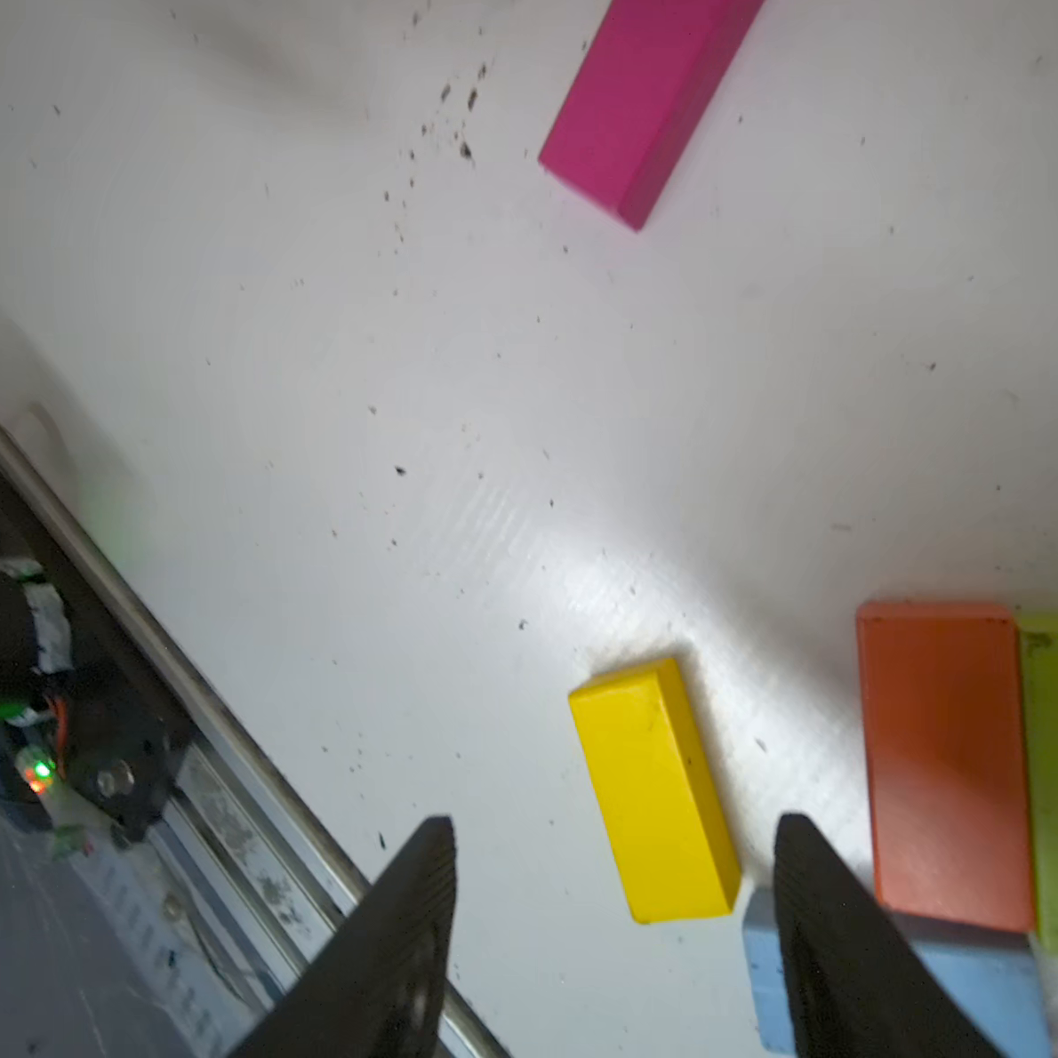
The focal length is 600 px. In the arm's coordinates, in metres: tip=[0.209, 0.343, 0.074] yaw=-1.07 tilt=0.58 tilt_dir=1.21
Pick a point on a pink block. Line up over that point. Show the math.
Pink block: at (669, 37)
Where the gripper would land: (711, 714)
Error right in the image ≈ -0.009 m
Error up in the image ≈ 0.154 m
Image right, in the arm's axes = (cos(yaw), sin(yaw)) = (cos(-1.07), sin(-1.07)) = (0.480, -0.877)
Image up, in the arm's axes = (-sin(yaw), cos(yaw)) = (0.877, 0.480)
Move = error right * image right + error up * image up = -0.009 * (0.480, -0.877) + 0.154 * (0.877, 0.480) = (0.131, 0.082) m
New position = tip + move = (0.209, 0.343) + (0.131, 0.082) = (0.340, 0.425) m
Length of the move = sqrt(0.131^2 + 0.082^2) = 0.155 m
Already lined up (within 0.02 m)? 0.155 >= 0.02, so no
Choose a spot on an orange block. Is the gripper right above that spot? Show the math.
Orange block: at (941, 670)
Where the gripper would land: (711, 714)
Error right in the image ≈ 0.051 m
Error up in the image ≈ 0.021 m
Image right, in the arm's axes = (cos(yaw), sin(yaw)) = (cos(-1.07), sin(-1.07)) = (0.480, -0.877)
Image up, in the arm's axes = (-sin(yaw), cos(yaw)) = (0.877, 0.480)
Move = error right * image right + error up * image up = 0.051 * (0.480, -0.877) + 0.021 * (0.877, 0.480) = (0.043, -0.035) m
New position = tip + move = (0.209, 0.343) + (0.043, -0.035) = (0.252, 0.308) m
Length of the move = sqrt(0.043^2 + (-0.035)^2) = 0.055 m
Lined up (within 0.02 m)? 0.055 >= 0.02, so no
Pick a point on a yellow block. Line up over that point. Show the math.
Yellow block: at (651, 778)
Where the gripper would land: (711, 714)
Error right in the image ≈ -0.011 m
Error up in the image ≈ -0.011 m
Image right, in the arm's axes = (cos(yaw), sin(yaw)) = (cos(-1.07), sin(-1.07)) = (0.480, -0.877)
Image up, in the arm's axes = (-sin(yaw), cos(yaw)) = (0.877, 0.480)
Move = error right * image right + error up * image up = -0.011 * (0.480, -0.877) + (-0.011) * (0.877, 0.480) = (-0.015, 0.004) m
New position = tip + move = (0.209, 0.343) + (-0.015, 0.004) = (0.194, 0.347) m
Length of the move = sqrt((-0.015)^2 + 0.004^2) = 0.016 m
Already lined up (within 0.02 m)? 0.016 < 0.02, so yes
